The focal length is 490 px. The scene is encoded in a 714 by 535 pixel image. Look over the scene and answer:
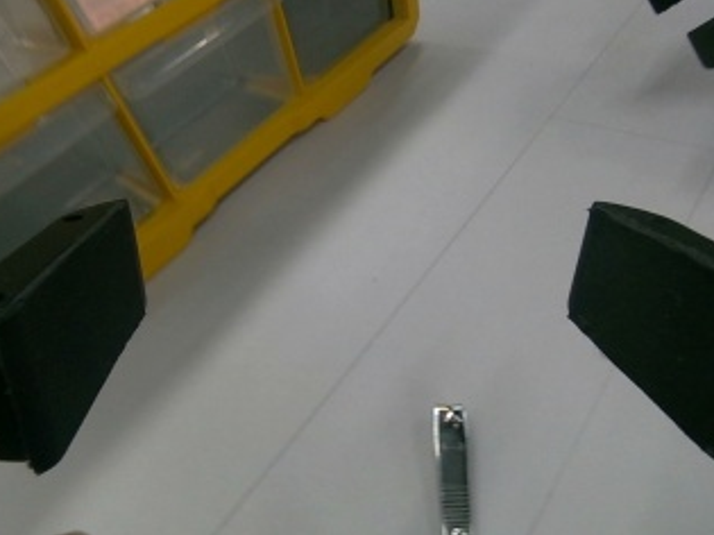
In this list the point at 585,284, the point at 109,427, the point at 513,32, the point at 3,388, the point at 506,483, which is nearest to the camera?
the point at 3,388

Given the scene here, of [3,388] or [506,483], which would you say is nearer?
[3,388]

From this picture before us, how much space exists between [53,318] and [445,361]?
0.583 ft

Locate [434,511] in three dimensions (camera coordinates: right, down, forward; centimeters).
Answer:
(2.8, 8.9, 18.2)

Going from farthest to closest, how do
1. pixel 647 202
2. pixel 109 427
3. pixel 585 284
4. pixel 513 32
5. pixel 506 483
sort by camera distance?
pixel 513 32
pixel 647 202
pixel 109 427
pixel 506 483
pixel 585 284

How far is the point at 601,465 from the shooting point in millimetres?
184

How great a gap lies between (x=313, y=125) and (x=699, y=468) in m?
0.296

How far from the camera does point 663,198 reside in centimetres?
26.3

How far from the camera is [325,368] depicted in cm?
22.8

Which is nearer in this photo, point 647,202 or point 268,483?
point 268,483

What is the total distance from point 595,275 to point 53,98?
23.3 centimetres

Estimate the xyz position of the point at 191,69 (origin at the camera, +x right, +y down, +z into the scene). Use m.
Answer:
(-0.092, -0.110, 0.267)

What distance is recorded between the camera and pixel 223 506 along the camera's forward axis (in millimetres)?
193

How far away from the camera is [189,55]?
257mm

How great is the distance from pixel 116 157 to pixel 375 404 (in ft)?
0.607

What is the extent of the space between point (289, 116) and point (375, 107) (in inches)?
2.71

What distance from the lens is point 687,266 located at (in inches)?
2.93

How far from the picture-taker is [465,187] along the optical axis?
29.3cm

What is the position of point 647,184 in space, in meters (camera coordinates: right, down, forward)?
(0.154, -0.044, 0.271)

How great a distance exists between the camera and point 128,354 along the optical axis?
252mm

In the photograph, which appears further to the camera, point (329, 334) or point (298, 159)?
point (298, 159)

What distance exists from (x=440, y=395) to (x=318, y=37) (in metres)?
0.259

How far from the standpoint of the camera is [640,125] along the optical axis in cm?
30.3
